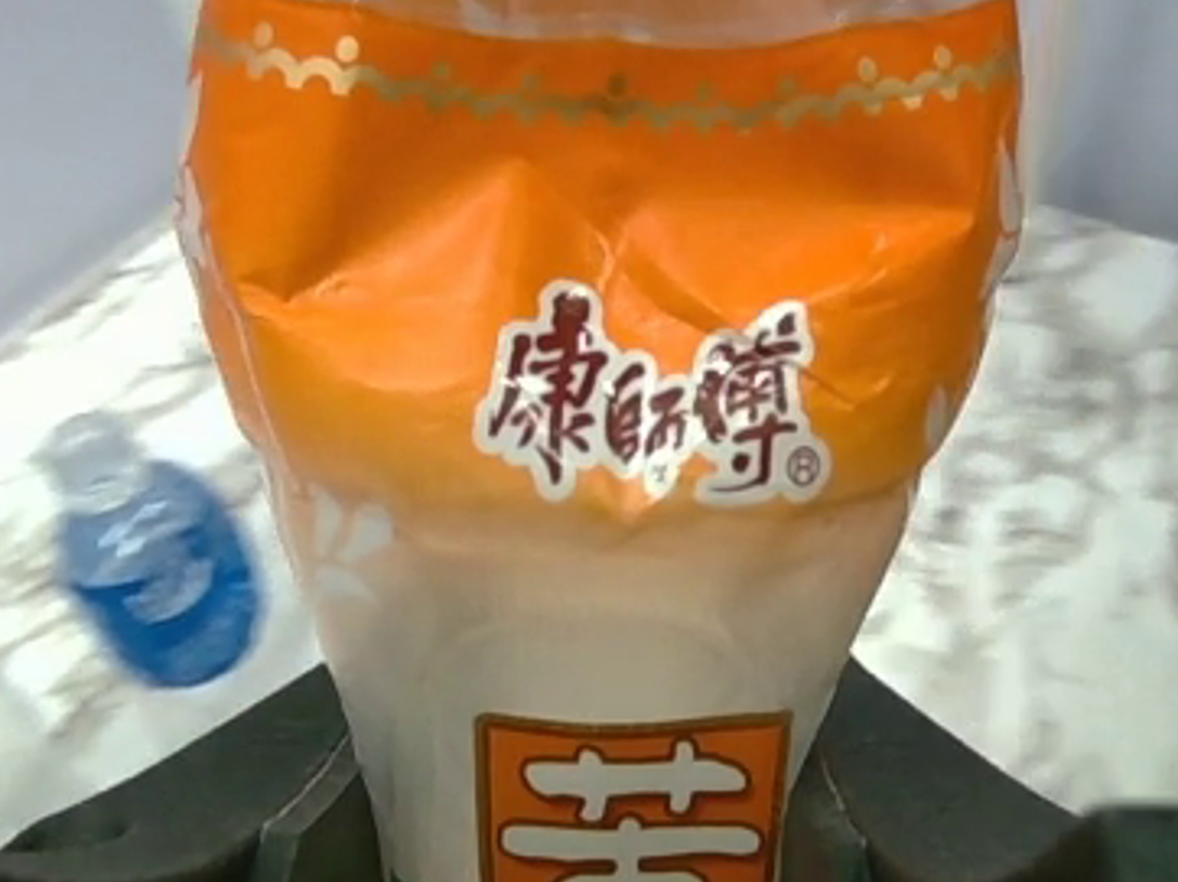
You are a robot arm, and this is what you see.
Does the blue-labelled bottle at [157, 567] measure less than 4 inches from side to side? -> Yes.
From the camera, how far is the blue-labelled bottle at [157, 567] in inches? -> 17.7 inches.
